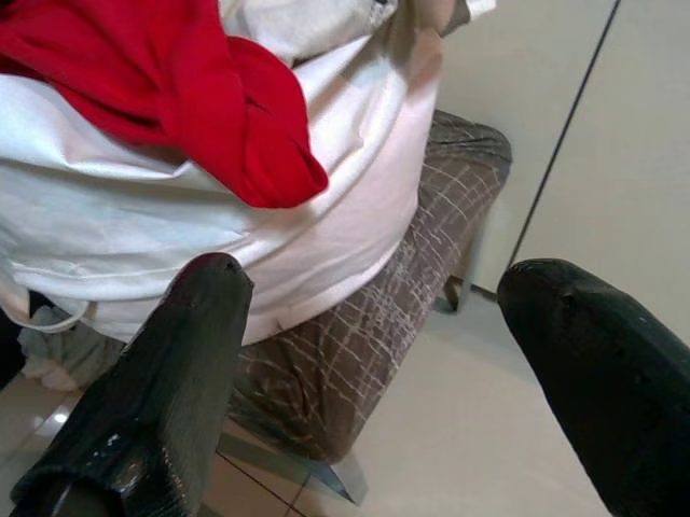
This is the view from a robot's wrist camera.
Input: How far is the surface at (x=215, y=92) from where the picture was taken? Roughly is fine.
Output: 17cm
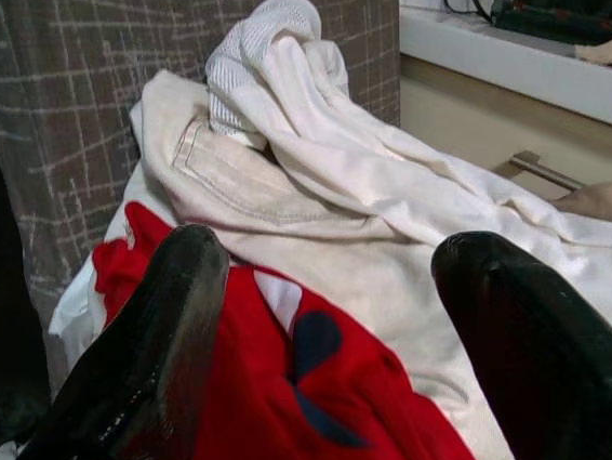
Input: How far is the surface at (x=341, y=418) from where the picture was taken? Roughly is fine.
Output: 17cm
